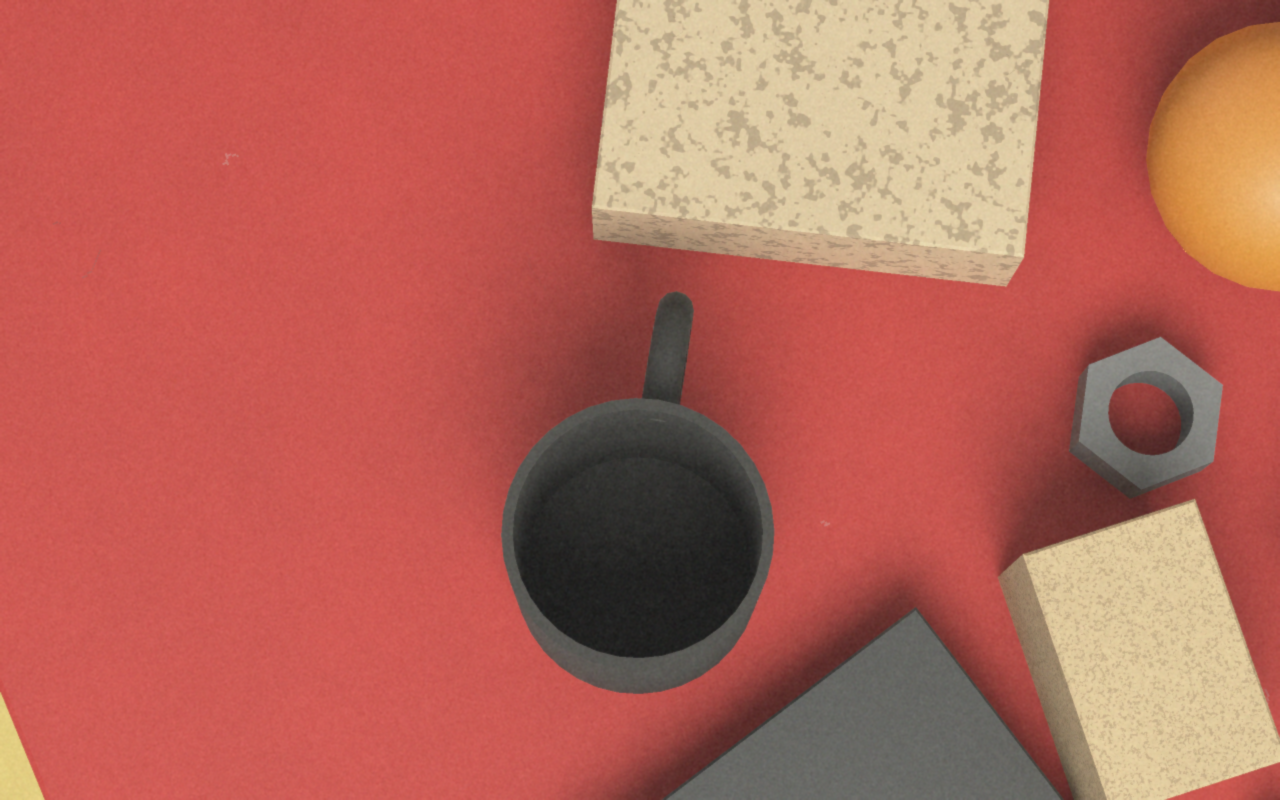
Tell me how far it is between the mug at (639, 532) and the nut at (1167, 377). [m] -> I'd say 0.157 m.
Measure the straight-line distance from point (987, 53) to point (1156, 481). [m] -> They're about 0.130 m apart.
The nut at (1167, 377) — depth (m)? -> Maybe 0.881 m.
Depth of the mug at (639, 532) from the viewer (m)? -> Approximately 0.887 m.
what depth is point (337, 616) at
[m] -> It's roughly 0.886 m from the lens.
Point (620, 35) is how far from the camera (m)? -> It's about 0.871 m away.
